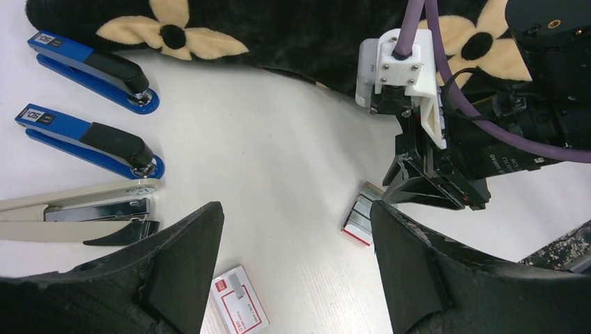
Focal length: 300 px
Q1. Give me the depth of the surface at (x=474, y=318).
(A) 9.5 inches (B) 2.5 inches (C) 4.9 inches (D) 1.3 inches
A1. B

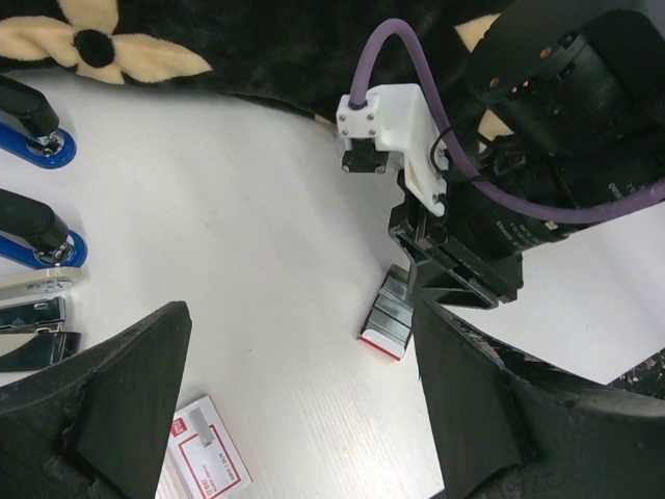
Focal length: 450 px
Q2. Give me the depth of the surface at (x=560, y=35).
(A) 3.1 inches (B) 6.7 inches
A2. B

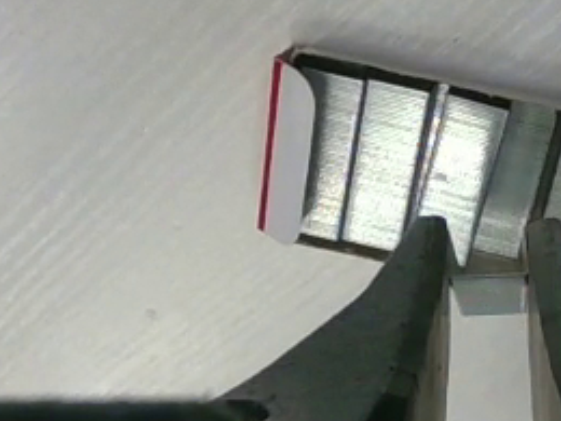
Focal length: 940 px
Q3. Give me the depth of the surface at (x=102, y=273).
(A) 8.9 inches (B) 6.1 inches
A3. A

